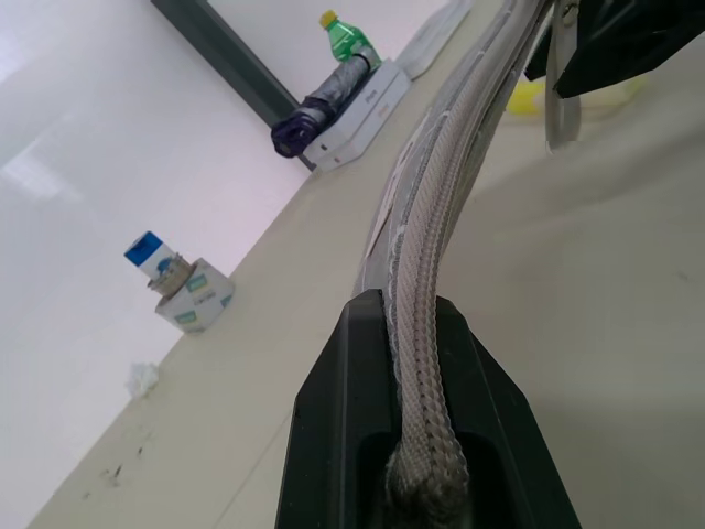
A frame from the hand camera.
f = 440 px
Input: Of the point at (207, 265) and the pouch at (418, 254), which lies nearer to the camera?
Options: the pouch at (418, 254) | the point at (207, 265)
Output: the pouch at (418, 254)
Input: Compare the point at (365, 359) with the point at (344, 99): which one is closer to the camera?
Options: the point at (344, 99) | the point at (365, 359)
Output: the point at (365, 359)
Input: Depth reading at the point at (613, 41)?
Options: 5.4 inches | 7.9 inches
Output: 5.4 inches
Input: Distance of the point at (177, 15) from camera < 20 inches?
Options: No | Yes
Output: No
